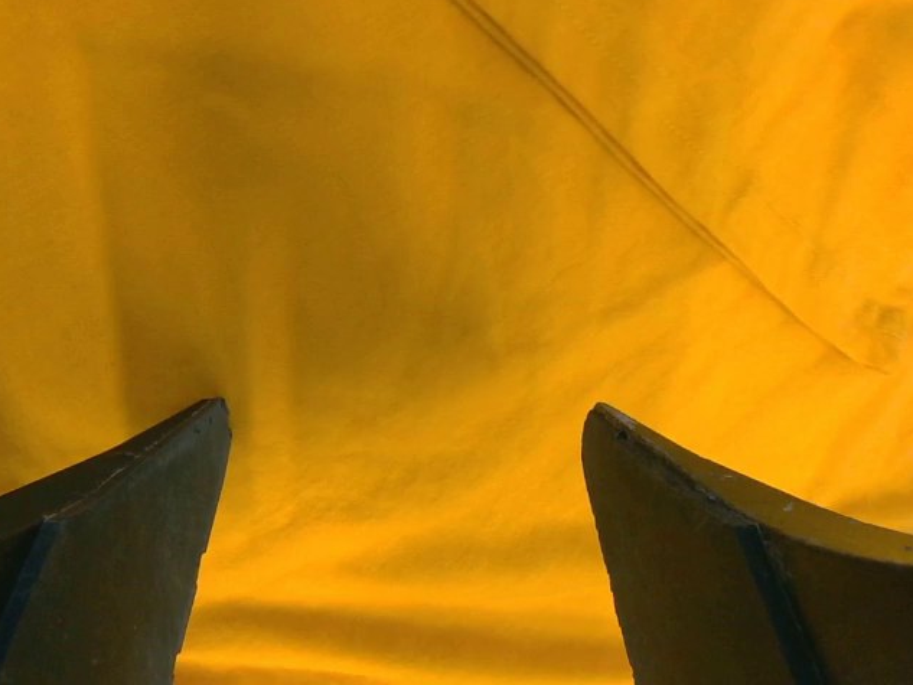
Operator: Tell me how far the end effector's fingertips are from the cloth at (416, 217). (Unit: cm) Leave out the unit.
Robot: 4.9
